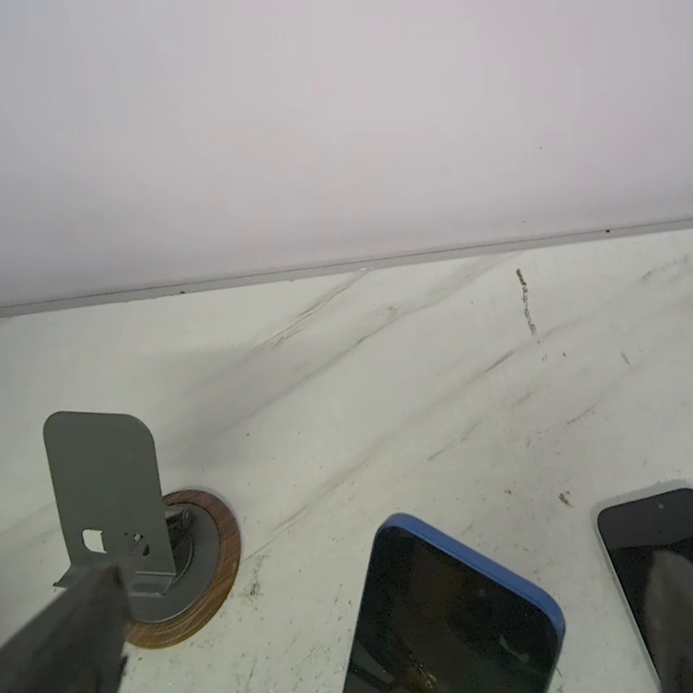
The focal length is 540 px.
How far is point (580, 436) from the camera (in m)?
0.390
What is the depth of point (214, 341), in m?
0.501
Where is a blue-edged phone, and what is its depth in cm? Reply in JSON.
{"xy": [452, 647], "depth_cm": 19.4}
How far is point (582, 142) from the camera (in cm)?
47.5
